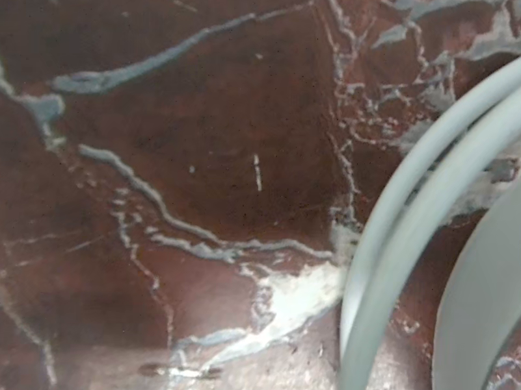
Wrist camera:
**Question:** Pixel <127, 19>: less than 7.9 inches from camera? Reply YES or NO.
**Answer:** YES

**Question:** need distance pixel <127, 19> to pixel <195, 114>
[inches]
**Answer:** Best guess: 0.9 inches.

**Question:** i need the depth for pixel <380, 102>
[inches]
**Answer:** 4.2 inches from the camera.

